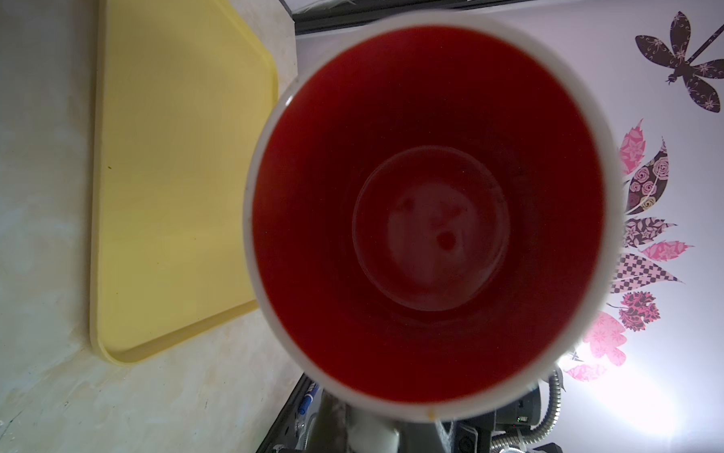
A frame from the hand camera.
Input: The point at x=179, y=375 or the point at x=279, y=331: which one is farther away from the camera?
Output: point at x=179, y=375
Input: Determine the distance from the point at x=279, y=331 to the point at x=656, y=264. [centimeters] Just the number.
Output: 83.7
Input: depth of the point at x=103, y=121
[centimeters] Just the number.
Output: 21.0
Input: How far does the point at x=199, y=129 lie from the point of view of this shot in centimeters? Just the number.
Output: 31.1
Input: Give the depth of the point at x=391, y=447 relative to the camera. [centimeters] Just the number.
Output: 6.1
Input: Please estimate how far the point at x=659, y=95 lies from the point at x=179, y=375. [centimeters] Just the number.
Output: 93.6
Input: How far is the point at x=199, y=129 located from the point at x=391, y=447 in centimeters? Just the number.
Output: 34.8
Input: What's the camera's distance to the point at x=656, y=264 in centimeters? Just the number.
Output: 57.5
